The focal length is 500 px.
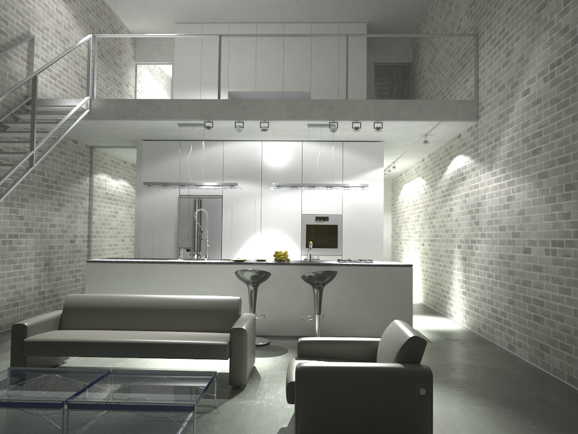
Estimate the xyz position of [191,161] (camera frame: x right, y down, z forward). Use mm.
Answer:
(-1695, -958, 8715)

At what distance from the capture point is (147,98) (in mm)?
11849

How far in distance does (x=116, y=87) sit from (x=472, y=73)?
7222mm

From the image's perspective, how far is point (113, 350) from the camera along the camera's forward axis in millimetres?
4320

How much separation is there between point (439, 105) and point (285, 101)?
2.20 m

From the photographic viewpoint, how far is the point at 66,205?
27.9 ft

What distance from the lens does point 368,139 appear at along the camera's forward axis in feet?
27.9

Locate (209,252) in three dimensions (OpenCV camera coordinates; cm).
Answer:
(-137, 61, 860)

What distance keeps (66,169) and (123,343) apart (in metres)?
5.15

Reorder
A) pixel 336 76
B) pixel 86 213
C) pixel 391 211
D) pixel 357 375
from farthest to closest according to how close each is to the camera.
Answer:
pixel 391 211 > pixel 336 76 > pixel 86 213 > pixel 357 375

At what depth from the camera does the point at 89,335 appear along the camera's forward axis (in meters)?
4.50

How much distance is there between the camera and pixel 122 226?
937cm

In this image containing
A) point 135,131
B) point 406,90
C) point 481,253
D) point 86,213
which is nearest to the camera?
point 481,253

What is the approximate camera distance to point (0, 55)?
6.53 meters

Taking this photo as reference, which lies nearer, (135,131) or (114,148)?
(135,131)

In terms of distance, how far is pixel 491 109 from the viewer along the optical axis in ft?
21.6

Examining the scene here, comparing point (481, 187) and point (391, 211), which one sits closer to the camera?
point (481, 187)

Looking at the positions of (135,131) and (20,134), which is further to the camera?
(135,131)

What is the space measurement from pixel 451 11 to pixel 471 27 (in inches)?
47.3

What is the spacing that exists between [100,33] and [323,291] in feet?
22.9

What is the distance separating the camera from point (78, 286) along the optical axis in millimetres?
9009

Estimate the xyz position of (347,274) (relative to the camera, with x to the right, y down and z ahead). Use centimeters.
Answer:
(78, 76, 666)

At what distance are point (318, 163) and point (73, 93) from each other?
4432 millimetres
